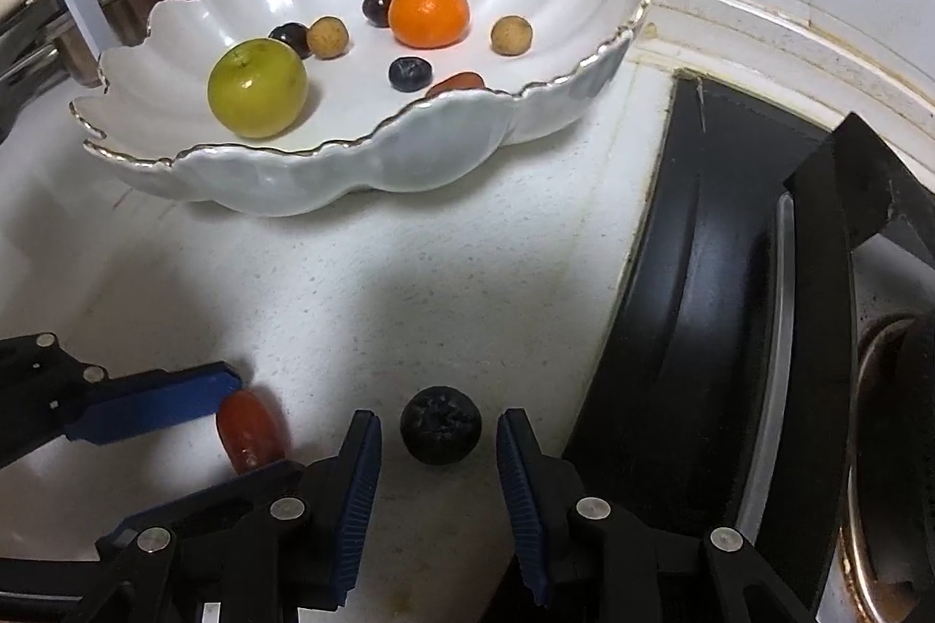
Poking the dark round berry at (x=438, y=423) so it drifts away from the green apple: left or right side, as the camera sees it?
left
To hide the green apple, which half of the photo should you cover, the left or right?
left
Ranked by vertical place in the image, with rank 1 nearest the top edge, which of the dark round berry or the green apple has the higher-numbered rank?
the dark round berry
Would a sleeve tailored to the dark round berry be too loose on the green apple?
no
